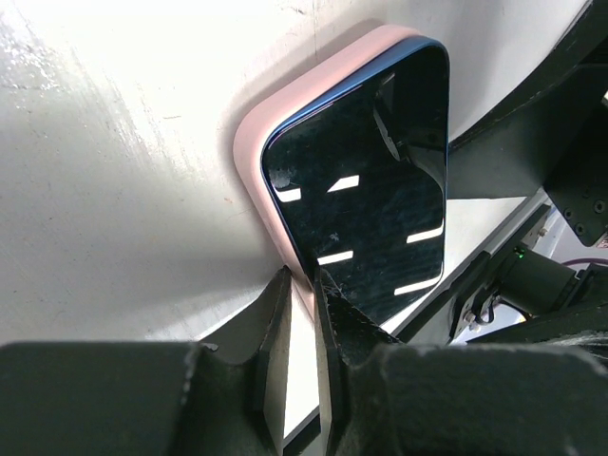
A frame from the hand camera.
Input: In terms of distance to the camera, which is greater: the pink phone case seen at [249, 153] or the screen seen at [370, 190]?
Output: screen
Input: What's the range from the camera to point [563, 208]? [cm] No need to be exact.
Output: 18
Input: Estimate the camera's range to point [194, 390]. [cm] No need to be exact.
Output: 4
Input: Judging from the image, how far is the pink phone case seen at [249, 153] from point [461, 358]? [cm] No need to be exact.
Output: 8
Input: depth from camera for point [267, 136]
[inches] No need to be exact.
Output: 4
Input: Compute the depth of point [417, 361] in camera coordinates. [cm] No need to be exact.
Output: 3
